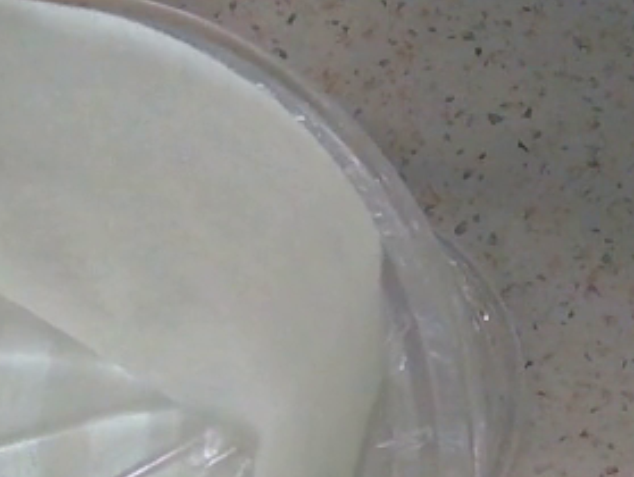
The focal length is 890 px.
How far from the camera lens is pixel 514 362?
9.93 inches

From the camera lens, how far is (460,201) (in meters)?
0.263

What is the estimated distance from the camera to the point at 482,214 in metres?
0.261

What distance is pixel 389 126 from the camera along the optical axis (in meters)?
0.272

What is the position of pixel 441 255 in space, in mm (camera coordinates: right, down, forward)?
(37, 5, 258)

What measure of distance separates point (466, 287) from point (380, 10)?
0.090 meters

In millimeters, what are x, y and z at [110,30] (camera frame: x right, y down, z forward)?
(-21, -22, 96)

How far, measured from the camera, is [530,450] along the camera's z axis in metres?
0.248

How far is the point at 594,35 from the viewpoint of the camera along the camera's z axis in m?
0.260

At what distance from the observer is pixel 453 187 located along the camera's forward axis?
10.40 inches

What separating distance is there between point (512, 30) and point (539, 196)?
5.1cm

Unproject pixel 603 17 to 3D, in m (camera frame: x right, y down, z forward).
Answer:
(0.084, -0.065, 0.260)

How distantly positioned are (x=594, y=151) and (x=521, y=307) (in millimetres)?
50

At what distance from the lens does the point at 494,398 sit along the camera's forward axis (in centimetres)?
25.2

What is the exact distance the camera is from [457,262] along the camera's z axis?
0.854 ft
